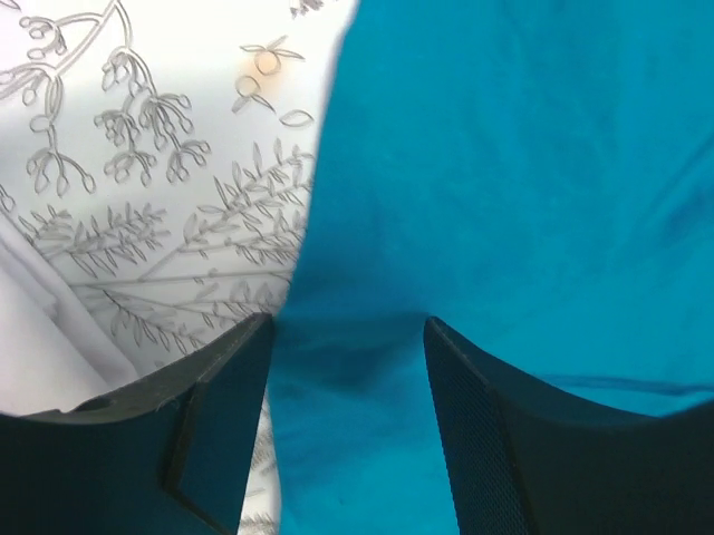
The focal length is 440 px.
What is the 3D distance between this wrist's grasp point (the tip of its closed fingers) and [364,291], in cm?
1.4

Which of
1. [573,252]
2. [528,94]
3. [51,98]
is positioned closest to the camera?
[51,98]

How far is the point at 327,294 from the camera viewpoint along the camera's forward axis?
0.15m

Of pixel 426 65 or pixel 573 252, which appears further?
pixel 573 252

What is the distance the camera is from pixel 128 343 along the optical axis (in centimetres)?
14.7

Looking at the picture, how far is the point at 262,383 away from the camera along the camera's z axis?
5.48 inches

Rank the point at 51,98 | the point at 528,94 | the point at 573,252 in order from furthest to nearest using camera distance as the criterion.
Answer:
the point at 573,252, the point at 528,94, the point at 51,98

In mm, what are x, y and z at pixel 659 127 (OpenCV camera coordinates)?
(110, -51, 153)

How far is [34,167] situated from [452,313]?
5.60 inches

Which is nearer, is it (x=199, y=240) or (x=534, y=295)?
(x=199, y=240)

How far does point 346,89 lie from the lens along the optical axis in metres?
0.13

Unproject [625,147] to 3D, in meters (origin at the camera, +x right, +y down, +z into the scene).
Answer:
(0.098, -0.044, 0.153)

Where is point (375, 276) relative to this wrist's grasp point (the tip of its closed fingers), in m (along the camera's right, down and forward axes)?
(0.011, -0.016, 0.003)

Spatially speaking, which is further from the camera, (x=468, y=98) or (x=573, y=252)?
(x=573, y=252)

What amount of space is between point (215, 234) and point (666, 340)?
0.19m

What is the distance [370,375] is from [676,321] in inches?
5.15

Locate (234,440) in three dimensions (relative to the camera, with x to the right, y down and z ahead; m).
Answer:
(-0.027, 0.041, 0.106)

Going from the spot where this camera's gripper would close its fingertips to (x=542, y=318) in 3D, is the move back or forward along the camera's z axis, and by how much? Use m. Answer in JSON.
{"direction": "forward", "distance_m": 0.020}

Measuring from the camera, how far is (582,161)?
0.498ft

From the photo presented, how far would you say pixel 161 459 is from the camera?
0.214ft

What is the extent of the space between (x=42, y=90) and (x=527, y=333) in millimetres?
179

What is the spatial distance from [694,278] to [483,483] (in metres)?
0.15

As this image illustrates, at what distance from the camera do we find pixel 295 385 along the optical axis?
16.0 cm

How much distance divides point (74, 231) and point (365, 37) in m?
0.10

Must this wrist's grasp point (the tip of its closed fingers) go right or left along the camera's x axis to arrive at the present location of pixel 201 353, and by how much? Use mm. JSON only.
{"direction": "left", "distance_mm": 34}

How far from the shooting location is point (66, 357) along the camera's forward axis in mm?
127

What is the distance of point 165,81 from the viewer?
0.12 metres
